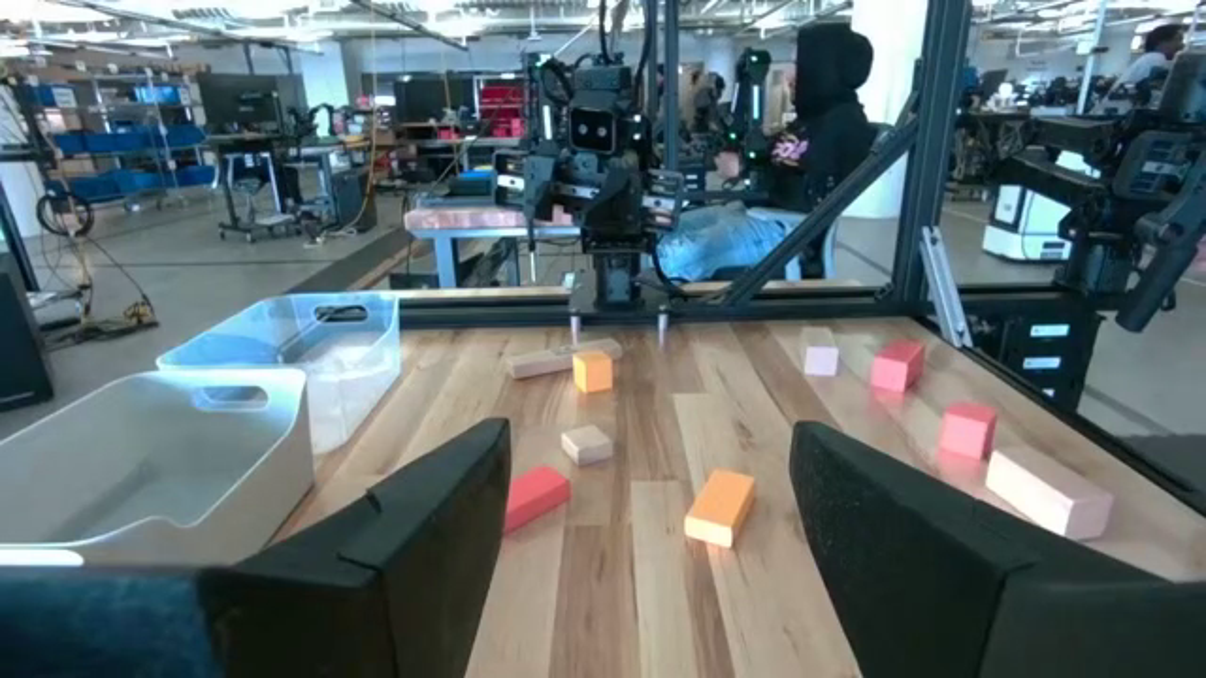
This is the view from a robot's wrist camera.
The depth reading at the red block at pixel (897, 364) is 545 mm.
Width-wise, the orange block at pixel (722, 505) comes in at 30 mm.
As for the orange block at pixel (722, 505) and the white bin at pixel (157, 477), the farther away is the white bin.
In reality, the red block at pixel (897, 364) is 46 mm wide.
